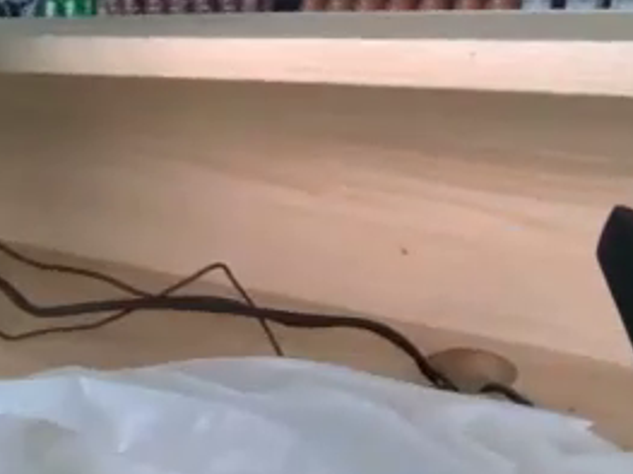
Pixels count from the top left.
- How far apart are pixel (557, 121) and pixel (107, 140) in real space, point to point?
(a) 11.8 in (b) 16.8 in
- (a)
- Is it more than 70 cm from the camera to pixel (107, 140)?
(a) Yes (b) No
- (b)
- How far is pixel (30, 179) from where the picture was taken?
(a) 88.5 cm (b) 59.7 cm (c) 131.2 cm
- (b)
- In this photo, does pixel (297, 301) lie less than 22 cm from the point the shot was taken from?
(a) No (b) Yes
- (a)
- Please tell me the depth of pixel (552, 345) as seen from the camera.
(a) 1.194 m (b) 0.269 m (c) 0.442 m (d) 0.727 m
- (c)
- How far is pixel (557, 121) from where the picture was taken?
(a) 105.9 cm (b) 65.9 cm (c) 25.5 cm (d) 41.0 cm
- (d)
